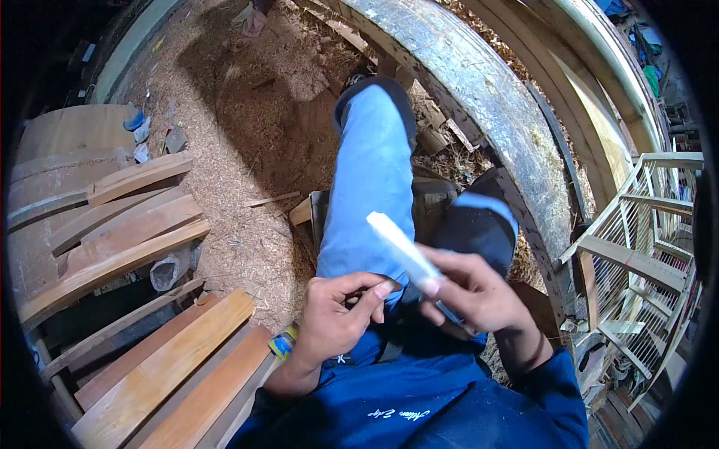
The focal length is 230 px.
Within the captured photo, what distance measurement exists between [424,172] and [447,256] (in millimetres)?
603

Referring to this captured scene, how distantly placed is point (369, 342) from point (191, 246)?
0.951m

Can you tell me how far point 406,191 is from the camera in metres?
0.341

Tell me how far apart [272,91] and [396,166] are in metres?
0.843

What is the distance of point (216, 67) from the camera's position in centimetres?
85.9

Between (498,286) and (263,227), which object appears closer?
(498,286)

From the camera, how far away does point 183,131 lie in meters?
0.886

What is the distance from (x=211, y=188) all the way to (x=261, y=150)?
0.995 ft

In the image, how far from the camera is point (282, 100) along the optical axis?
811 millimetres

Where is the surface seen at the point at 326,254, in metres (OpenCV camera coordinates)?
(-0.053, 0.041, 0.353)

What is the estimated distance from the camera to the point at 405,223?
35.9cm

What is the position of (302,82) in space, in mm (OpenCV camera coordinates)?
(-245, -619, 814)

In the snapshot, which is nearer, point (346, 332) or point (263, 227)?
point (346, 332)

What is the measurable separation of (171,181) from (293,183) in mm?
721

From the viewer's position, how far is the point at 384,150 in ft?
1.028

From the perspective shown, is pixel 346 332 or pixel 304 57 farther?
pixel 304 57

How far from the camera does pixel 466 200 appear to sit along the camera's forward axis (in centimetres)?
49.3

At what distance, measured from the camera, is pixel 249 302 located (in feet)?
2.848

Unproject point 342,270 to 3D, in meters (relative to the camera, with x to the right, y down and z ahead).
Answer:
(-0.027, 0.063, 0.337)

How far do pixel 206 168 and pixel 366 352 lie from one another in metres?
1.015

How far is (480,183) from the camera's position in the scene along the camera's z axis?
49.3 centimetres
